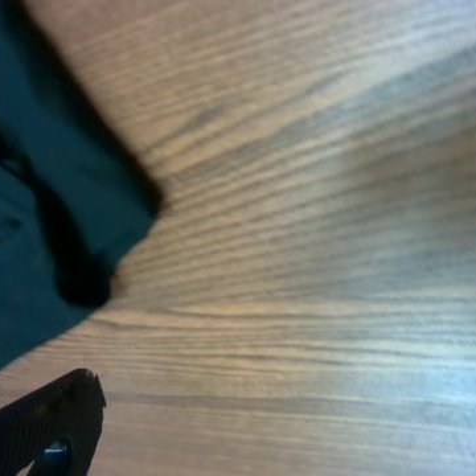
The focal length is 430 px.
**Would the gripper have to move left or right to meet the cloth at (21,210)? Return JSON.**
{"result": "left"}

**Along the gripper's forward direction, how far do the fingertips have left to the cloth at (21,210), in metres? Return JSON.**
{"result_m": 0.187}

